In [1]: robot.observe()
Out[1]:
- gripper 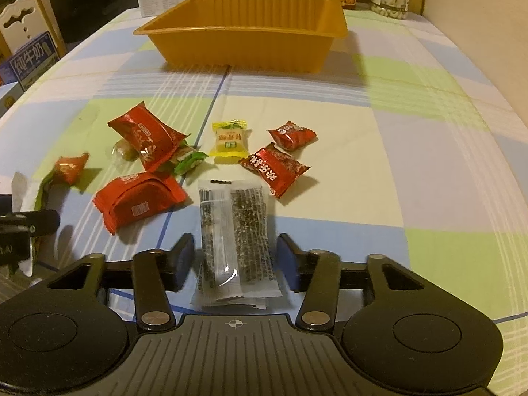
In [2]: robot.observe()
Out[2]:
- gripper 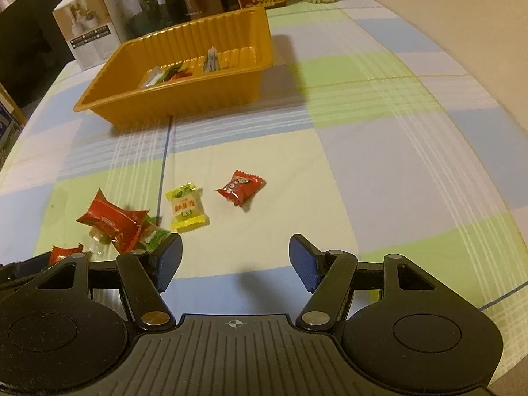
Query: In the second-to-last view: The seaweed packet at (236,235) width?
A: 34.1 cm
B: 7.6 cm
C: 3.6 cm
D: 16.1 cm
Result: C: 3.6 cm
